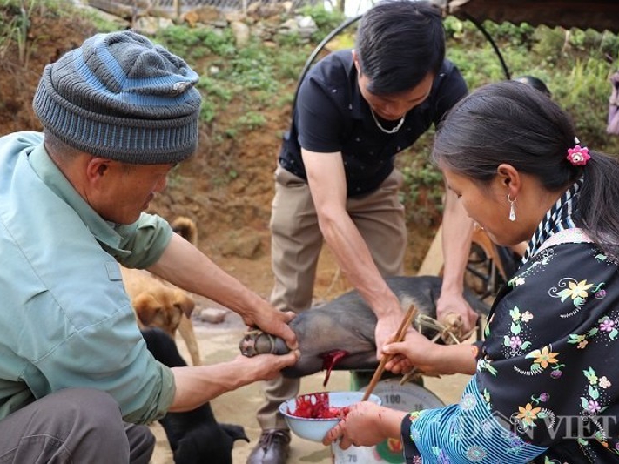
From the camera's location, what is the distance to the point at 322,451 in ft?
13.5

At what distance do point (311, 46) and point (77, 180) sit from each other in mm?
8219

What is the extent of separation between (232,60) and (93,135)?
7.68 metres

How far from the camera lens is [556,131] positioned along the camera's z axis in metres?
2.16

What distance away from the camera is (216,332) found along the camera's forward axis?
670 centimetres

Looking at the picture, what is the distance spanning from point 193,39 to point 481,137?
7.97 meters

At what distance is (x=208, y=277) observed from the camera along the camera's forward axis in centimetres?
319

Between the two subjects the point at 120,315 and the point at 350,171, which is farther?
the point at 350,171

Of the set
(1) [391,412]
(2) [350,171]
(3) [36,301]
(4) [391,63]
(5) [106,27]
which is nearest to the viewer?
(3) [36,301]

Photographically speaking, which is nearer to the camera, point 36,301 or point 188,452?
point 36,301

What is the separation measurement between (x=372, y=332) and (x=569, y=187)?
1.45m

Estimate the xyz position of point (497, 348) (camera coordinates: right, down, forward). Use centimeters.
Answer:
(48, 30, 208)

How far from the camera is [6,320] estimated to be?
2.09 m

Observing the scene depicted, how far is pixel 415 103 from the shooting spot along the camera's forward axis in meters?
3.53

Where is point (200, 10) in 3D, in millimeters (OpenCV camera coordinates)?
(-1405, -2866, 10474)

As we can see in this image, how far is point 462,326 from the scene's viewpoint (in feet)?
11.1

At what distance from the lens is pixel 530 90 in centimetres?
224

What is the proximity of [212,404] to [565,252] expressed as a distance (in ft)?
10.6

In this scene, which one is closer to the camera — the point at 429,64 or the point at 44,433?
the point at 44,433

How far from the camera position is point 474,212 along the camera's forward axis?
7.51ft

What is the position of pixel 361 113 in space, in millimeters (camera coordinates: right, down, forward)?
(245, -555, 3799)

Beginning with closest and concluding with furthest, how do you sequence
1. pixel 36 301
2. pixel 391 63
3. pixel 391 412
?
pixel 36 301 < pixel 391 412 < pixel 391 63

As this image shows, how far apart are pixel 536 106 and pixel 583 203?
287mm
